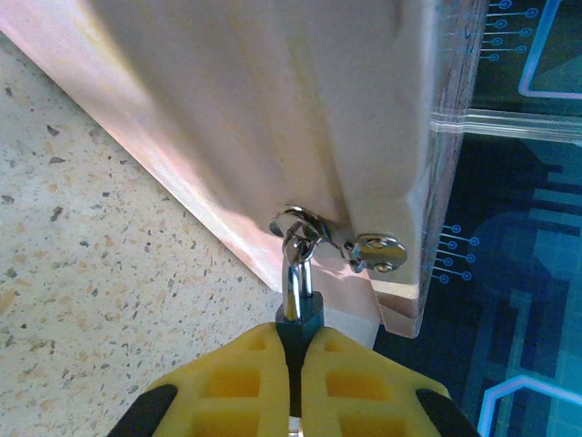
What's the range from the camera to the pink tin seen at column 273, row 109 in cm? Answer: Around 6.2 centimeters.
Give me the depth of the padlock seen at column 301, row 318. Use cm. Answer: Around 8.3 centimeters.
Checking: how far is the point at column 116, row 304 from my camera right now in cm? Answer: Around 11.9 centimeters.
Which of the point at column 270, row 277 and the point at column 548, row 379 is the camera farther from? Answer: The point at column 548, row 379.
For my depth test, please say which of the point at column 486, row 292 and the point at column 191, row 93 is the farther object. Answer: The point at column 486, row 292.
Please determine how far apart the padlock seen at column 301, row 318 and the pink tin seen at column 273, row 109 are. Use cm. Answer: Around 4.8 centimeters.
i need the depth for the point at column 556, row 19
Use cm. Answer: Around 54.2 centimeters.
